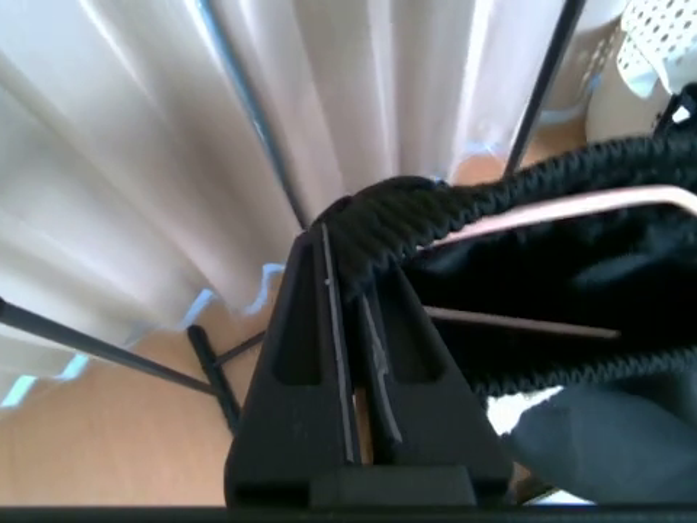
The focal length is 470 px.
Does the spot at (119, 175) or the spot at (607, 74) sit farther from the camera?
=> the spot at (607, 74)
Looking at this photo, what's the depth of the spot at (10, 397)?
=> 128.3 cm
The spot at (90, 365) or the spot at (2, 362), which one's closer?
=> the spot at (2, 362)
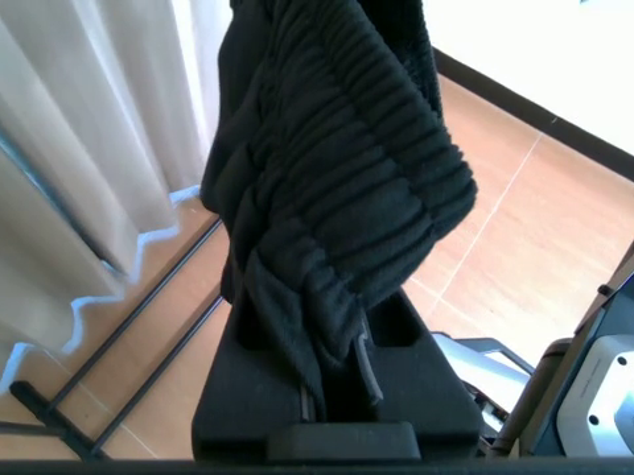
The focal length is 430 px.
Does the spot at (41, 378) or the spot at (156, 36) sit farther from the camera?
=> the spot at (41, 378)
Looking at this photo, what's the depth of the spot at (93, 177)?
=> 96.6 cm
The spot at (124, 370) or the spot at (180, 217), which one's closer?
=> the spot at (124, 370)
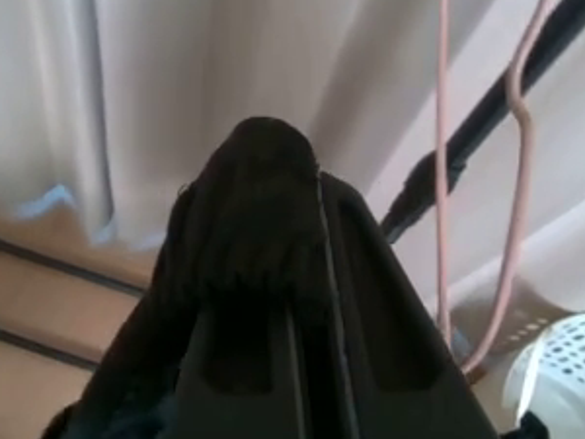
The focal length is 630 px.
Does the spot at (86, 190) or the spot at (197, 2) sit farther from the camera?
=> the spot at (86, 190)
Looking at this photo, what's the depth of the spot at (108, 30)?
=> 72.2 cm
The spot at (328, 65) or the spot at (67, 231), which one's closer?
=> the spot at (328, 65)
